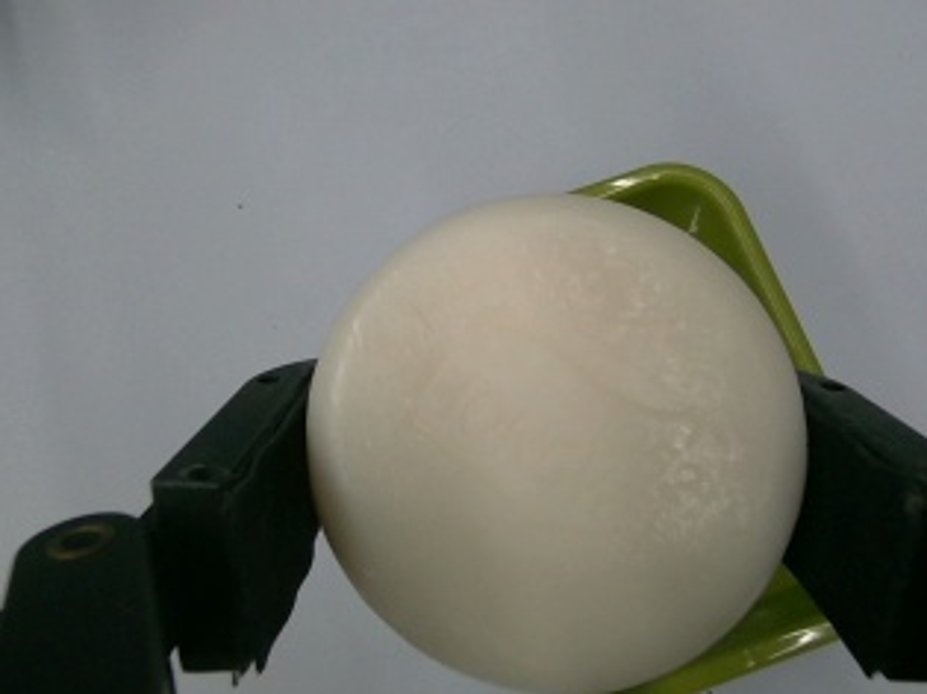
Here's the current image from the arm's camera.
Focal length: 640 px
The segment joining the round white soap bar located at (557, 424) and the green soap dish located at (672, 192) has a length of 0.128 meters.
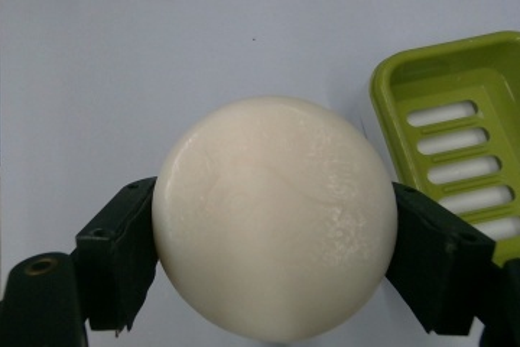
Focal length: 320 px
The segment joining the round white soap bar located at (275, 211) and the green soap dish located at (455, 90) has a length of 0.177 meters.
